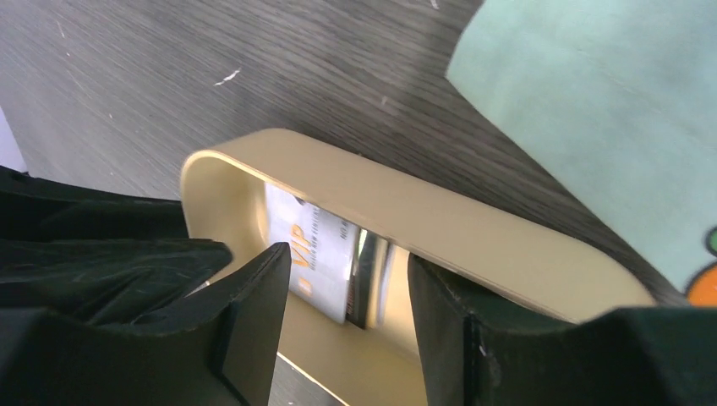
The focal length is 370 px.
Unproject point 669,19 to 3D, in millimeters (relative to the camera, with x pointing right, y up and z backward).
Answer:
(70, 42, -80)

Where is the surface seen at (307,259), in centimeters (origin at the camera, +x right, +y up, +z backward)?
(-2.3, -2.5, -17.8)

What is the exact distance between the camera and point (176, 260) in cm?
15.8

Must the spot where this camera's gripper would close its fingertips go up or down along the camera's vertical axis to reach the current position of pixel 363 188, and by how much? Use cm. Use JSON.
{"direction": "up", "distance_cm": 2.4}

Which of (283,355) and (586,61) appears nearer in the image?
(586,61)

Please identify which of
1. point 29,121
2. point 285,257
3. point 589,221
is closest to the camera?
point 589,221

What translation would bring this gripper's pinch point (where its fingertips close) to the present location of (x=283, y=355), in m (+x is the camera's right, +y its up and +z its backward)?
(-0.031, -0.053, -0.026)

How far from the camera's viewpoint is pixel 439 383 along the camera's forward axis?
97 millimetres

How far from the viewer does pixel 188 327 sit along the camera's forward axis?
64 millimetres

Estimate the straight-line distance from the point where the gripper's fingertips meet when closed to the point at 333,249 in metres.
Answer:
0.017

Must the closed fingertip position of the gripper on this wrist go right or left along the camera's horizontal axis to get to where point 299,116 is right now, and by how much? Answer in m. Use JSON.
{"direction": "left", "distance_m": 0.021}

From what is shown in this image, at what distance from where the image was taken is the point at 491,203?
0.415 feet

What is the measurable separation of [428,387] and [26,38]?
413 mm

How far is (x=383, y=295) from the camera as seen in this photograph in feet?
0.546

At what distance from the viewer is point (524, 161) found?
0.114 metres

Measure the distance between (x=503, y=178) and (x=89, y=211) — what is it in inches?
6.60

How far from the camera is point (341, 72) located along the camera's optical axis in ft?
0.458

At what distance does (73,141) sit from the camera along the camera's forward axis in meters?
0.353

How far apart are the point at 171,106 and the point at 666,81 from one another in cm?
23.2

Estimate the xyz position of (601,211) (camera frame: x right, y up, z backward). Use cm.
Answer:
(7.1, -0.1, -10.4)

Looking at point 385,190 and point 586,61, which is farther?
point 385,190

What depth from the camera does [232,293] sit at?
0.091m

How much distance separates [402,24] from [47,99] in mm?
386

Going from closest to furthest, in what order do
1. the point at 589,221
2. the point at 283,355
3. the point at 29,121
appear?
the point at 589,221 → the point at 283,355 → the point at 29,121

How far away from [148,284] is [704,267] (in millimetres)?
191

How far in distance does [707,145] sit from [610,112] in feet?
0.071

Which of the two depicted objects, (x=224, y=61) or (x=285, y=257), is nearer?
(x=285, y=257)
